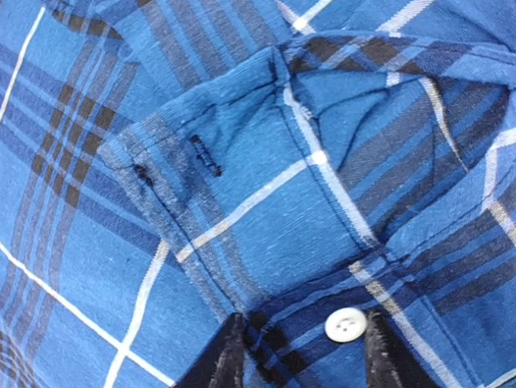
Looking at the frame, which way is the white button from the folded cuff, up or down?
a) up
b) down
b
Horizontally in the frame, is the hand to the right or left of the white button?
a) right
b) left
b
